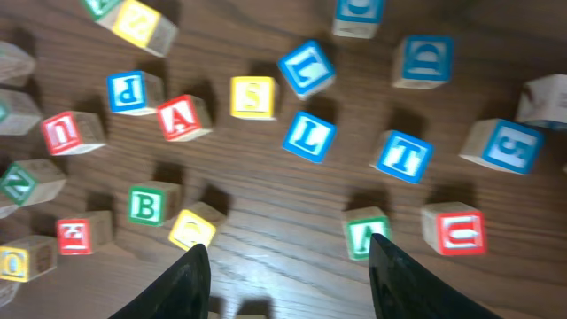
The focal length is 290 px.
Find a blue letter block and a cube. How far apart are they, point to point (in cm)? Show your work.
Blue letter block: at (307, 70), depth ~ 20.6 cm
Cube: at (502, 144), depth ~ 19.1 cm
Difference across the image ~ 14.0 cm
Depth difference = 20.6 - 19.1 = 1.5 cm
Distance = sqrt(difference across the image**2 + depth difference**2) = sqrt(14.0**2 + 1.5**2) = 14.1 cm
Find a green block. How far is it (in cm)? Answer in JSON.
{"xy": [361, 229], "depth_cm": 20.7}
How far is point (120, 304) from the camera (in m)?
0.27
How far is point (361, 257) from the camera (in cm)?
20.9
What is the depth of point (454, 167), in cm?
22.5
